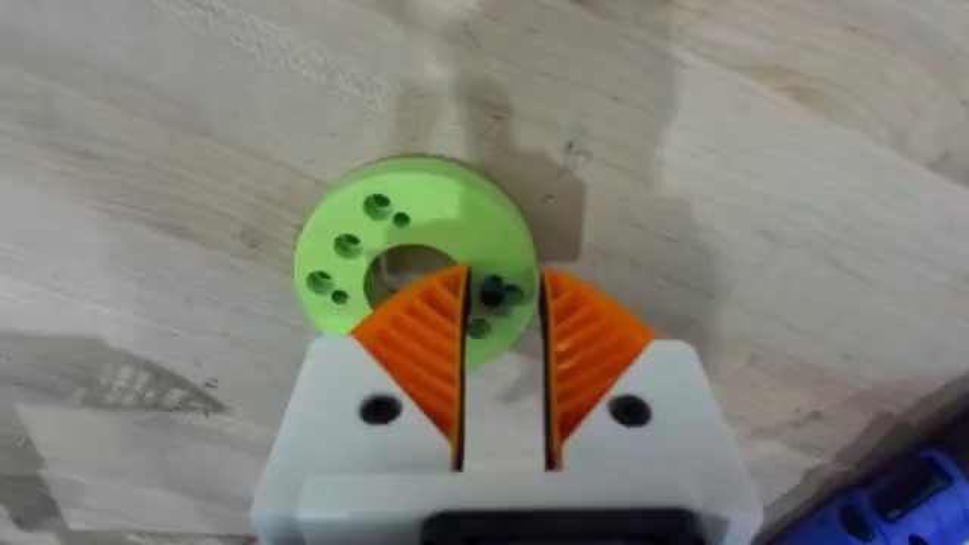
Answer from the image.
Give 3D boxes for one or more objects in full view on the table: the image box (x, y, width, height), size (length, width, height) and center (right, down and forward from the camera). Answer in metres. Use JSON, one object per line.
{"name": "green plastic ring", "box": [294, 157, 245, 211], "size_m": [0.083, 0.067, 0.030], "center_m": [-0.023, -0.007, 0.197]}

